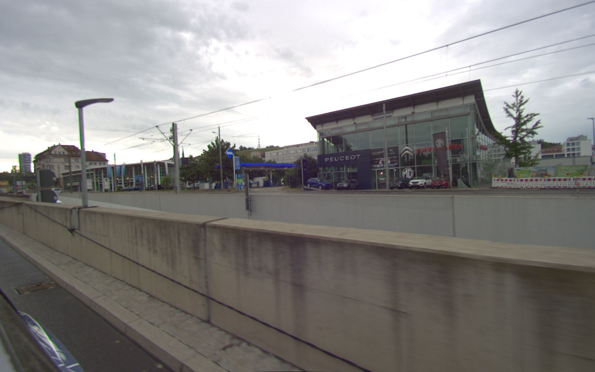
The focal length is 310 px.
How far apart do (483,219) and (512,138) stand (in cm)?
3988

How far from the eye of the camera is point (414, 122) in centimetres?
4227

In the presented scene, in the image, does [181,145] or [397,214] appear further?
[181,145]

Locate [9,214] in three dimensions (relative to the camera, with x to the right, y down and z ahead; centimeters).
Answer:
(-1047, 108, 1143)

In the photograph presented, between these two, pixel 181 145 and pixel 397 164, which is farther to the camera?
pixel 397 164

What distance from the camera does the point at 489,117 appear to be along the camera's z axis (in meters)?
41.0

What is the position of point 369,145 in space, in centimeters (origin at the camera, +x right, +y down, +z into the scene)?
(1145, -572, 4634)

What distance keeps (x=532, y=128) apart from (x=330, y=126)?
88.3 ft

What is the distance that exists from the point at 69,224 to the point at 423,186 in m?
36.7

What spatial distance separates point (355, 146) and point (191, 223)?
1291 inches

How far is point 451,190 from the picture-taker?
36.2 meters

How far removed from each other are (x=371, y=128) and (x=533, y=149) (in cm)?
2103

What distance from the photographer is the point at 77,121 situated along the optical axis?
6.02 metres

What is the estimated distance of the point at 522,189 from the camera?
3124 centimetres

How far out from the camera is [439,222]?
10395mm

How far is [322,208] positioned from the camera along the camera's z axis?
1356 centimetres

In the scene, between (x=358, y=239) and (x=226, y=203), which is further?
(x=226, y=203)

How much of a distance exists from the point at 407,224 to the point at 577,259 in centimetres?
454

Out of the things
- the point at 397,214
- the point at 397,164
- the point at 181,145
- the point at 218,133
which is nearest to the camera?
the point at 397,214

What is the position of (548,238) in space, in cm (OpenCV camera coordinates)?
(708, 144, 855)

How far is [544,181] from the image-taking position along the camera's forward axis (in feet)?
98.0

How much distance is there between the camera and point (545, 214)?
8.61 m

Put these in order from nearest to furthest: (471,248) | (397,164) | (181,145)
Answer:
1. (471,248)
2. (181,145)
3. (397,164)
